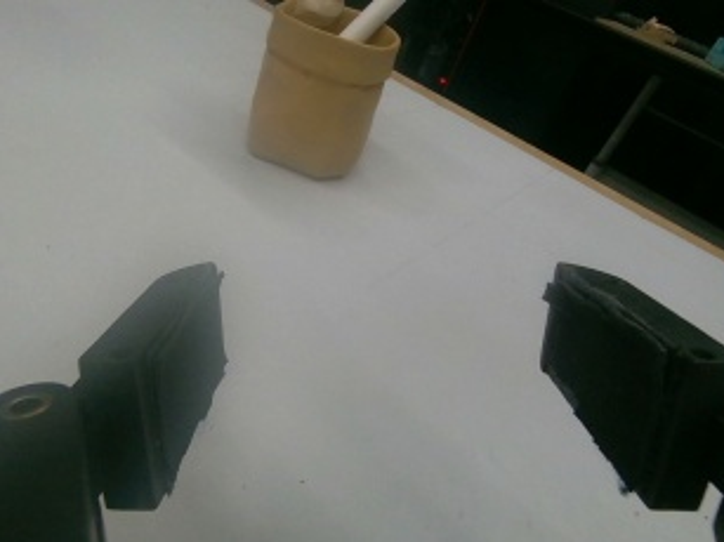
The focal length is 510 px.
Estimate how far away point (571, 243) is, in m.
0.329
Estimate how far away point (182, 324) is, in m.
0.075
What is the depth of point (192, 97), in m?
0.326
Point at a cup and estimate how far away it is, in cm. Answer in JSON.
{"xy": [317, 100], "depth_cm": 25.8}
